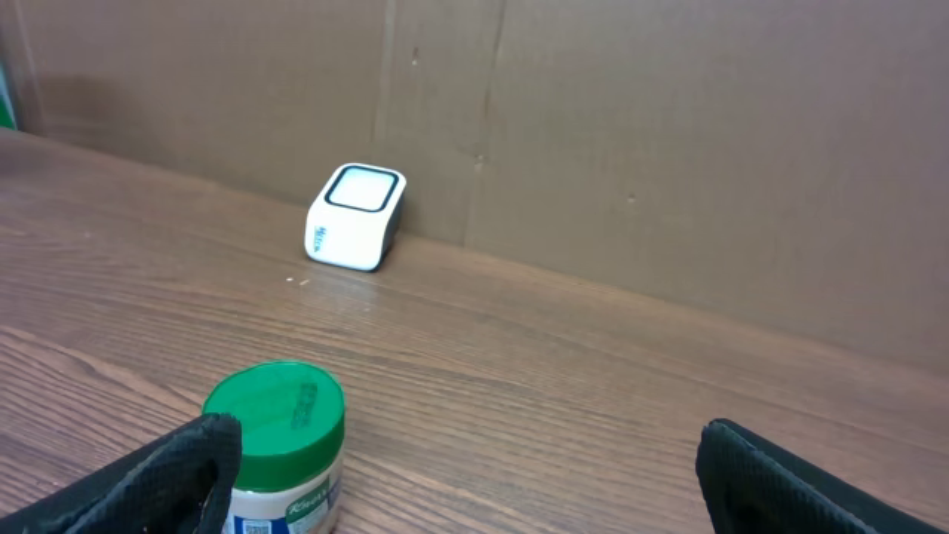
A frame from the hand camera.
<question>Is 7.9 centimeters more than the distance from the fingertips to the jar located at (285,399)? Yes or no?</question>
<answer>No.</answer>
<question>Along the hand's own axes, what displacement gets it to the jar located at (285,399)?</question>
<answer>9.2 centimeters to the left / 8.8 centimeters down / 11.6 centimeters forward.</answer>
